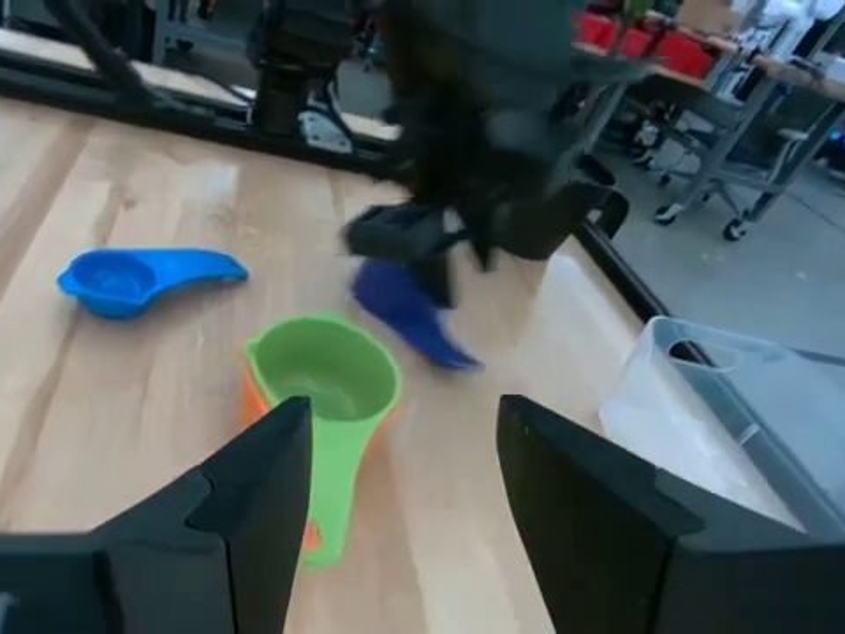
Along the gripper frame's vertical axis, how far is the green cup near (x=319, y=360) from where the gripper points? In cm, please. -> 7.6 centimetres down
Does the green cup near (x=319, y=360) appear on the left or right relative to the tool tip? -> left
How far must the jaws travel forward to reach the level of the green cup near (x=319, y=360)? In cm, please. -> 19.4 centimetres
